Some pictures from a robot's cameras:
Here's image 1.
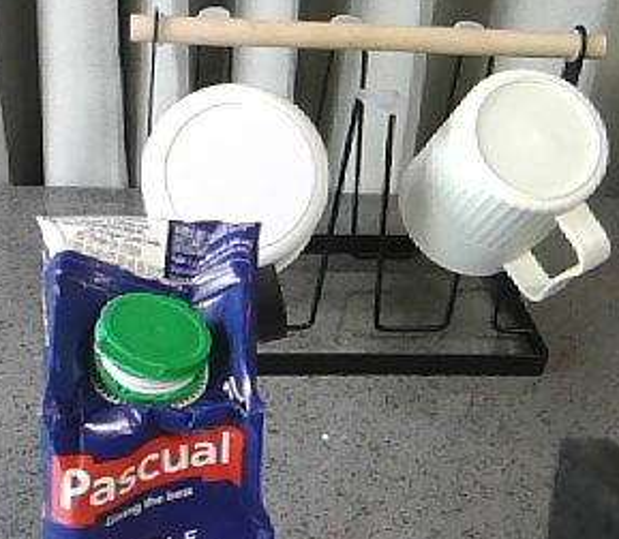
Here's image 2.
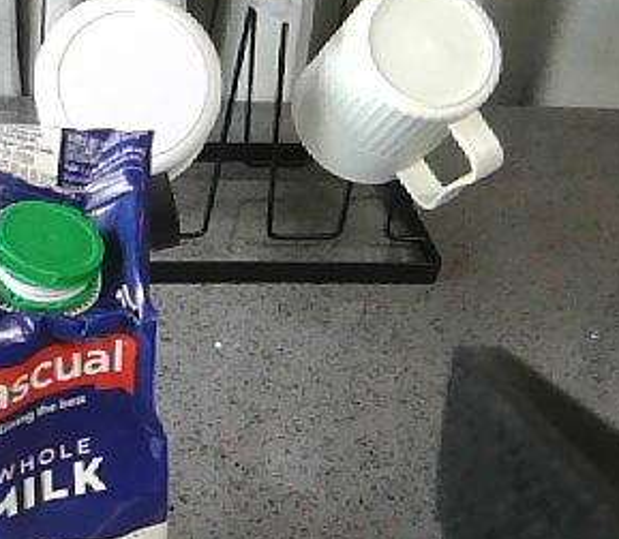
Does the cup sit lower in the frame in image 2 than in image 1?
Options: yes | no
no
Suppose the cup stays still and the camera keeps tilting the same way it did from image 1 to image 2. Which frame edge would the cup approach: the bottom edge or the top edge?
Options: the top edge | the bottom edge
the top edge
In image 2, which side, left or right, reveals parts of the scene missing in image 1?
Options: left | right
right
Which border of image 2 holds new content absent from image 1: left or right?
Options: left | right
right
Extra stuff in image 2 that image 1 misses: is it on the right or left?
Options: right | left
right
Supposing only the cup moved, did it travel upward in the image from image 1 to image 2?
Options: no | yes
yes
